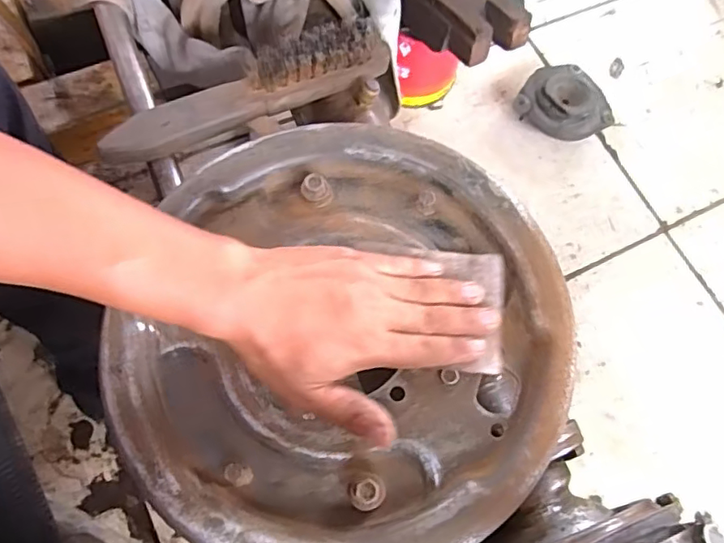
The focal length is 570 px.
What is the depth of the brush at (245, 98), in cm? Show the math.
Opposite edges: (100, 152), (381, 39)
Real size across the line of sight ≈ 23.4 cm
Size in pixels = √((381 - 100)² + (152 - 39)²) = 303 px
Depth = focal length × real size / size in pixels = 570 × 23.4 / 303 = 44.0 cm
